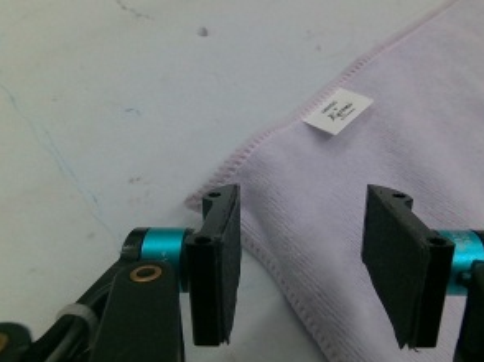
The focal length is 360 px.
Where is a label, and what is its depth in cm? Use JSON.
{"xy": [339, 111], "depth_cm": 16.4}
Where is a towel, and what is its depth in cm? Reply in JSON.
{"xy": [432, 148], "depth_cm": 15.8}
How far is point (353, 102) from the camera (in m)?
0.166
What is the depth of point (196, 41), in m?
0.178
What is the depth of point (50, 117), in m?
0.151
